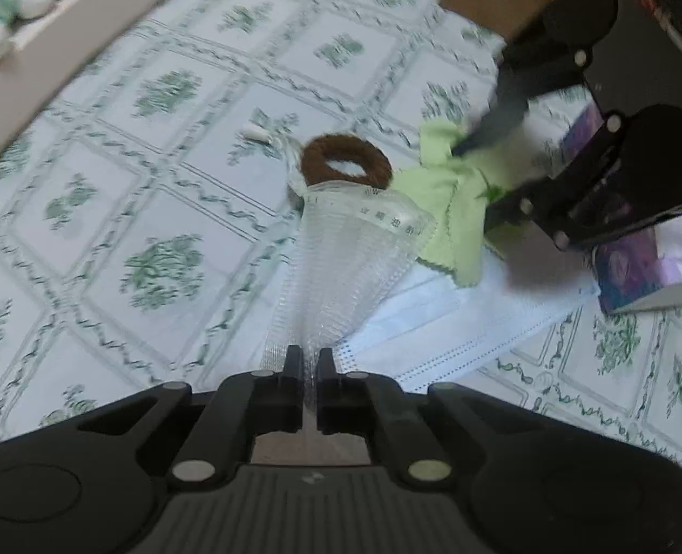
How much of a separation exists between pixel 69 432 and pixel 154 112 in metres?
0.231

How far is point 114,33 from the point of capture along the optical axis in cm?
24.5

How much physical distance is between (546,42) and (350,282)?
159 millimetres

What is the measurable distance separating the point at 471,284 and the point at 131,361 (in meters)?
0.185

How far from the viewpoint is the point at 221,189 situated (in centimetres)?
21.8

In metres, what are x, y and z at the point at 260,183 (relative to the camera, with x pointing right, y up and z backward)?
(-0.045, 0.053, -0.222)

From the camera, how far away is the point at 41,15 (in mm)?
186

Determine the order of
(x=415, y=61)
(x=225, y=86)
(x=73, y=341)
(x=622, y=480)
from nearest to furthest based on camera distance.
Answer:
(x=622, y=480), (x=73, y=341), (x=225, y=86), (x=415, y=61)

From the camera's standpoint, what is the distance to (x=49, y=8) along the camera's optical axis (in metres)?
0.185

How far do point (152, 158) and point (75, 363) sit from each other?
5.11 inches

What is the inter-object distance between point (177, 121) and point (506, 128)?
0.202m

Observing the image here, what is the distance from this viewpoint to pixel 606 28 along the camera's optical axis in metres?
0.131

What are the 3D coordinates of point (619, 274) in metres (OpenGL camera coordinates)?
(0.167, -0.001, -0.200)

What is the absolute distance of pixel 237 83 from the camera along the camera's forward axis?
243 mm

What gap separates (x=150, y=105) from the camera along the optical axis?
232 millimetres

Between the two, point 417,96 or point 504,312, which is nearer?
point 504,312

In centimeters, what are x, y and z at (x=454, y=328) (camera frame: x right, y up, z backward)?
(6.0, -2.7, -20.7)

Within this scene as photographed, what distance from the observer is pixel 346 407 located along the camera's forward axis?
0.099 metres

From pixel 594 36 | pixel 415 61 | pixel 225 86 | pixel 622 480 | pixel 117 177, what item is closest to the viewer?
pixel 622 480

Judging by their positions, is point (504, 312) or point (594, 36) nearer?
point (594, 36)

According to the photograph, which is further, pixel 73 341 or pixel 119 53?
pixel 119 53

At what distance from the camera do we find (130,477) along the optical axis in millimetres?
54

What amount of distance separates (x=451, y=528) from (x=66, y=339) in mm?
211
